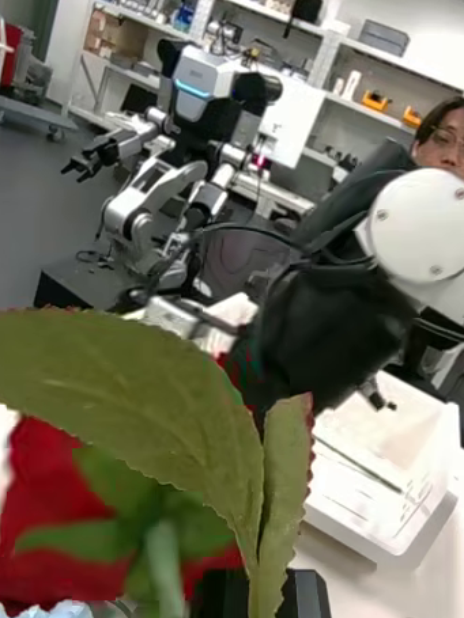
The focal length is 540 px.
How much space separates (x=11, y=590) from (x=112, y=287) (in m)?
2.053

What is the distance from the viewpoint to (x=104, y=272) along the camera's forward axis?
2.499m

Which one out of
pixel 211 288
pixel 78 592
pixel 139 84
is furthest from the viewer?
pixel 139 84

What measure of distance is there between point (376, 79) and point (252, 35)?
1428mm

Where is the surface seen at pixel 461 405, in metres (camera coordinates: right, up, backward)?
(1.425, -0.600, -3.209)

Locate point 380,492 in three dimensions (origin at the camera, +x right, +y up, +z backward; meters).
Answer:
(0.194, -0.240, -0.681)

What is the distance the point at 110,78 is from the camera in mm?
6468

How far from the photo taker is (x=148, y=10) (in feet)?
19.830

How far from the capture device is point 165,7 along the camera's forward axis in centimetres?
599.2

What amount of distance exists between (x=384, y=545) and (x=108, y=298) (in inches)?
73.80

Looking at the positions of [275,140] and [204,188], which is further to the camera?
[275,140]

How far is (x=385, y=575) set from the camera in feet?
1.835

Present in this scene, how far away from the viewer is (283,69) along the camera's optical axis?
5634 mm

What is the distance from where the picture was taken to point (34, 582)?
366 mm

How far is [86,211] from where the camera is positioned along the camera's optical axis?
386.6 centimetres

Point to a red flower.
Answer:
[59,522]

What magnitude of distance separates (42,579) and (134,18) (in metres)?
6.746

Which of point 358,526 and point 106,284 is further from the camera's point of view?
point 106,284
